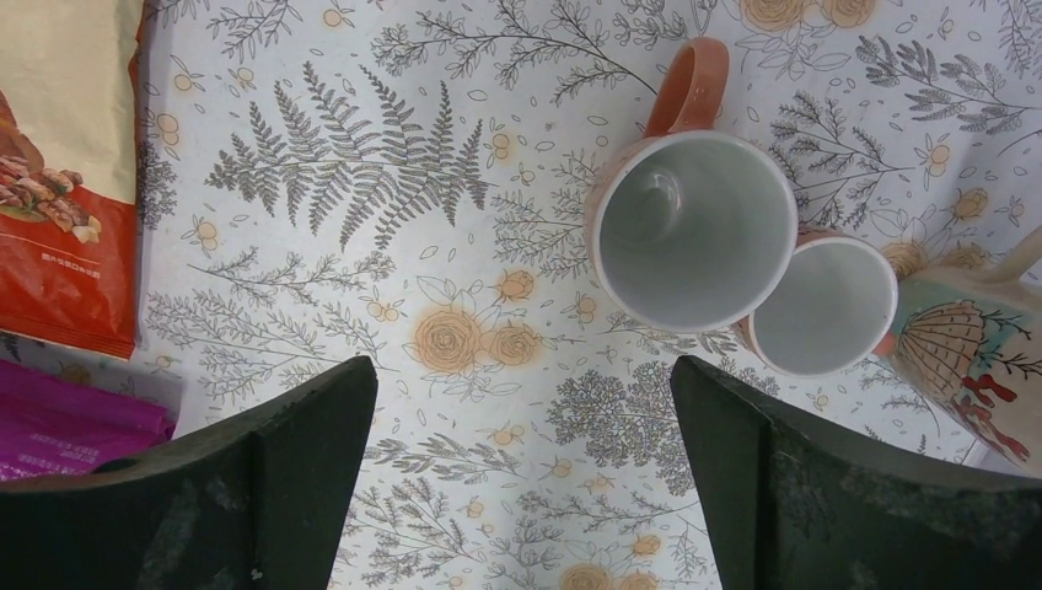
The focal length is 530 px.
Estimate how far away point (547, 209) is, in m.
0.307
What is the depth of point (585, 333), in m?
0.333
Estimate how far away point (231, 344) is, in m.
0.329
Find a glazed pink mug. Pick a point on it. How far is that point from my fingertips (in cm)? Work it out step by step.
Where the fingertips would meet: pixel (523, 366), depth ≈ 14.9 cm
Glazed pink mug: pixel (688, 202), depth ≈ 30.0 cm
Ahead = object depth - fingertip depth = 30.0 - 14.9 = 15.1 cm
Right of the fingertips ≈ 9.3 cm
Down from the fingertips ≈ -7.4 cm
Straight-line distance = sqrt(ahead^2 + right^2 + down^2) = sqrt(15.1^2 + 9.3^2 + (-7.4)^2) = 19.2 cm
